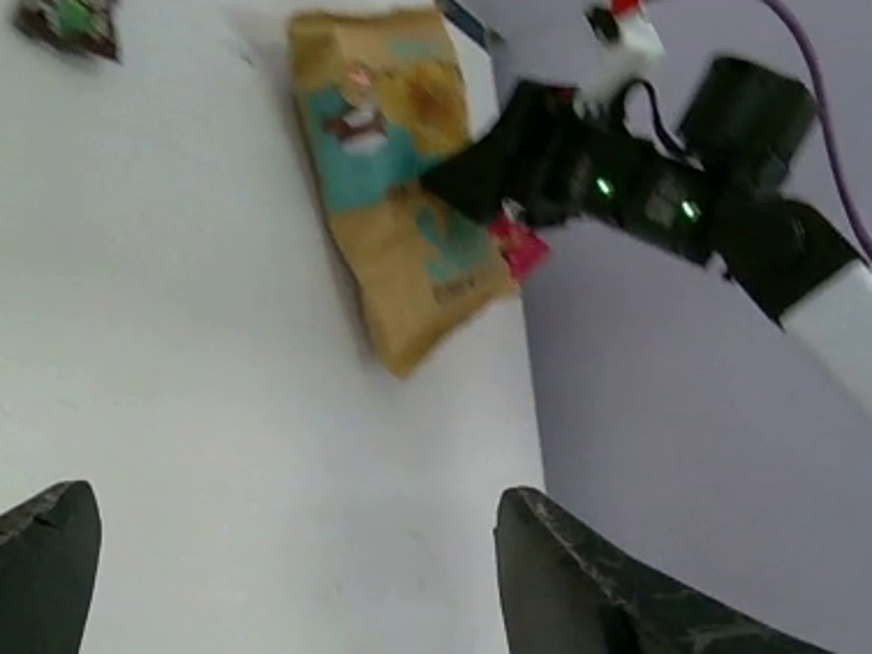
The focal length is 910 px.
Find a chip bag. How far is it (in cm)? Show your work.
Position in the image: (375, 79)
Edge pixels: (361, 18), (441, 338)
Size in pixels = √((441 − 361)² + (338 − 18)²) = 330 px
Real size ≈ 24.0 cm
Depth = focal length × real size / size in pixels = 910 × 24.0 / 330 = 66.2 cm
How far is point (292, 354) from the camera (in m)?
0.626
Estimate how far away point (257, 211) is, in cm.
62.5
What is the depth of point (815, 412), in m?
0.796
